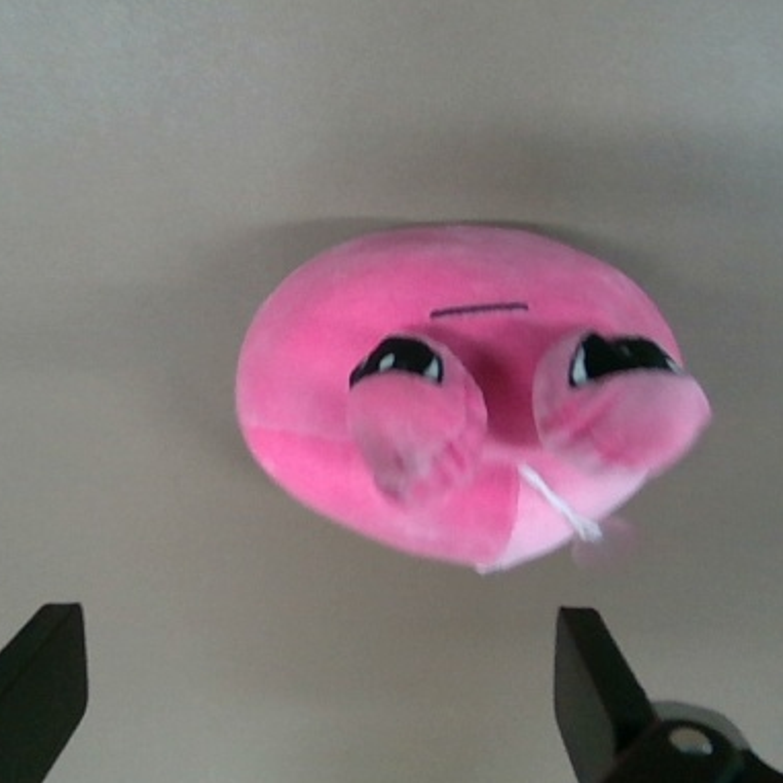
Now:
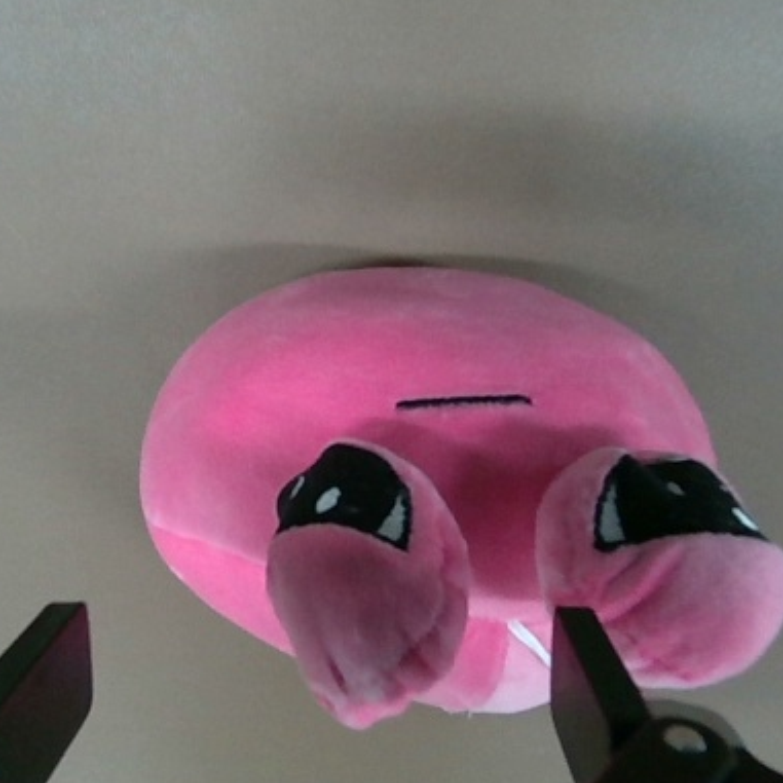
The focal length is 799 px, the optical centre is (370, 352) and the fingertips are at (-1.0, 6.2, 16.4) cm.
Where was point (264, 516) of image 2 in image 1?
[338, 402]
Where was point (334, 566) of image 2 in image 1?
[393, 394]
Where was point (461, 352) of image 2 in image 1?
[475, 275]
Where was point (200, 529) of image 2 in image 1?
[288, 421]
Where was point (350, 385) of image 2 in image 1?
[396, 303]
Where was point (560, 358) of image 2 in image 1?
[549, 278]
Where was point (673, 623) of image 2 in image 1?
[619, 426]
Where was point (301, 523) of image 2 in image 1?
[368, 373]
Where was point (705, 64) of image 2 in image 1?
[684, 66]
